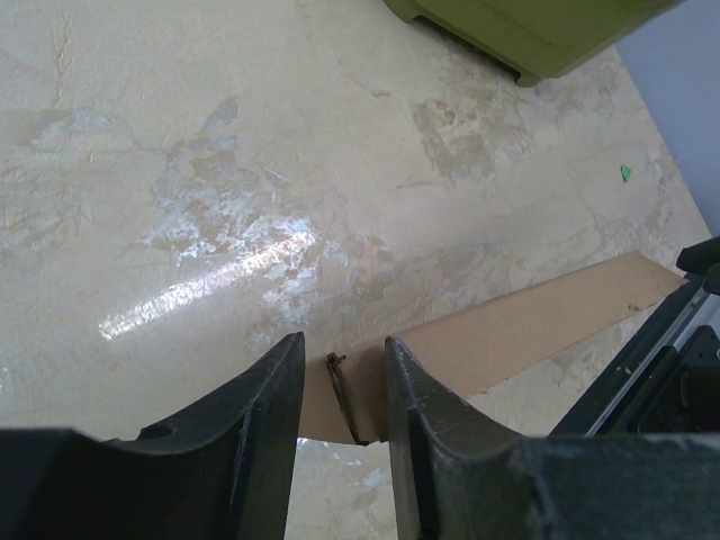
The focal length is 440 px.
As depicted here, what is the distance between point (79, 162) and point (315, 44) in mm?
192

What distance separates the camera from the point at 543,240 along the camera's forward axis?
1.348 ft

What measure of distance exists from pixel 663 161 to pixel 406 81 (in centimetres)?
39.5

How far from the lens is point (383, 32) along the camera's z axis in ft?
1.228

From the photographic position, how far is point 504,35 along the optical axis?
0.379 metres

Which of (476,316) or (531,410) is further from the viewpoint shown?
(531,410)

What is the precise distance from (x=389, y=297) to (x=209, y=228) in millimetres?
130

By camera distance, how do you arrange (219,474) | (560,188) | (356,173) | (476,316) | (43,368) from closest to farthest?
(219,474), (476,316), (43,368), (356,173), (560,188)

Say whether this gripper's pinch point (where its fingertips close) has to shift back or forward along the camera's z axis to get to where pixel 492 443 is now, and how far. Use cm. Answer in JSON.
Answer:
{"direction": "back", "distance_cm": 8.2}

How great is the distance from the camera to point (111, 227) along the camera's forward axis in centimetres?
24.1

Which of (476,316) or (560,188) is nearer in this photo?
(476,316)

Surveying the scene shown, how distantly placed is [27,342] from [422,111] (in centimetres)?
31.8

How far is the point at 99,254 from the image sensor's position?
23.5cm

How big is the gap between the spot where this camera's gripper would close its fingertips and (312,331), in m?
0.137

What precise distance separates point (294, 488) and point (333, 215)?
17.6cm

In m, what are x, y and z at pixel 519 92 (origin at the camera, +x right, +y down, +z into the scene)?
(0.156, -0.185, 0.446)

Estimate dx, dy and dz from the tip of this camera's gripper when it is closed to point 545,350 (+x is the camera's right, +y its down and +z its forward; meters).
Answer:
(0.082, 0.007, 0.032)

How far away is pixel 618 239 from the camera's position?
1.543 feet

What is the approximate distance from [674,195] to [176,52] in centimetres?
58.5

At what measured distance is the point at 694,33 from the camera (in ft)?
1.764

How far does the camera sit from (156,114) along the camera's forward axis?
26.7 cm

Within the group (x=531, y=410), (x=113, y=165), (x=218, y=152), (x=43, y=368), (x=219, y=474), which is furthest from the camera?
(x=531, y=410)

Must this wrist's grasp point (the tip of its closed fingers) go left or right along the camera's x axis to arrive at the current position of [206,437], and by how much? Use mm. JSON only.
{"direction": "left", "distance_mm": 17}

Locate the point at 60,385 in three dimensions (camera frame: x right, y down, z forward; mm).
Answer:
(-151, 55, 214)

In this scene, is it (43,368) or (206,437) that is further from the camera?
(43,368)

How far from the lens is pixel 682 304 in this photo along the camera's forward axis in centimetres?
51.5

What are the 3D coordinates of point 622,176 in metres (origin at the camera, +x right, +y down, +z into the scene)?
(0.297, -0.113, 0.504)
